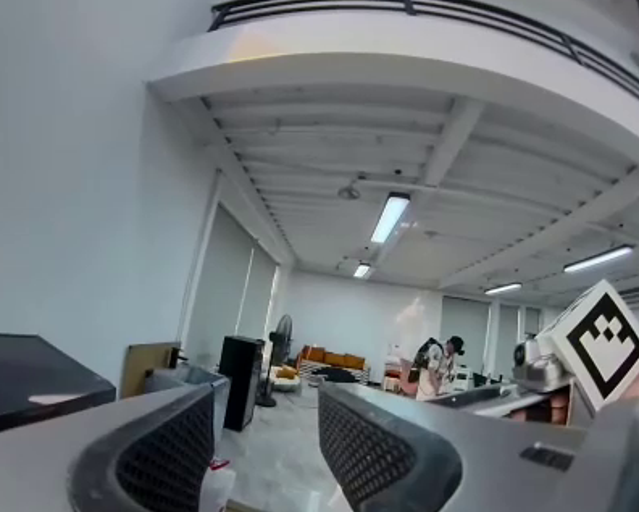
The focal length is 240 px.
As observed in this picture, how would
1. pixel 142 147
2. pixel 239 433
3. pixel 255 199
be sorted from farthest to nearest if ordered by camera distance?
pixel 255 199
pixel 239 433
pixel 142 147

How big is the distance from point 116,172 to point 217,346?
2.592 metres

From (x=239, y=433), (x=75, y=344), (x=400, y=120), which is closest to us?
(x=75, y=344)

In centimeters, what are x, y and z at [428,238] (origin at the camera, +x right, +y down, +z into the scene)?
(170.9, -28.3, 379.5)

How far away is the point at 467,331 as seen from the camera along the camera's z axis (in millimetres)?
5886

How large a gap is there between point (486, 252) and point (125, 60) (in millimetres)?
5008

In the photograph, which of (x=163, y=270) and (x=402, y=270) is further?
(x=402, y=270)

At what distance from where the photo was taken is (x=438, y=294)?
603.3cm

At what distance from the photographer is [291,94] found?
163.4cm

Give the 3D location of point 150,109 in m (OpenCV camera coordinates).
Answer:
(-1.066, -1.014, 1.238)

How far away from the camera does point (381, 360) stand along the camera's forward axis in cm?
564.7

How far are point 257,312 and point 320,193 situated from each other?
2.741 metres

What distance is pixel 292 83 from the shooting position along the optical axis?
125.0cm

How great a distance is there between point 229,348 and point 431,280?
5.144 metres

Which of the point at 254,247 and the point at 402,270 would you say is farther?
the point at 402,270

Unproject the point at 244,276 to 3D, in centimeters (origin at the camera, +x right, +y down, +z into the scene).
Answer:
(-118.4, 33.3, 372.3)

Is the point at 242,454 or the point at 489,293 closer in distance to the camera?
the point at 242,454

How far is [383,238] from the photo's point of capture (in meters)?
3.126

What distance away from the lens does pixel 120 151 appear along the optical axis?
3.491ft

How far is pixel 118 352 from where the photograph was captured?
1.161 meters

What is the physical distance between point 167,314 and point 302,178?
198.9cm

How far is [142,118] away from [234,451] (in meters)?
2.907

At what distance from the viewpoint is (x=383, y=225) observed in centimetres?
275.6
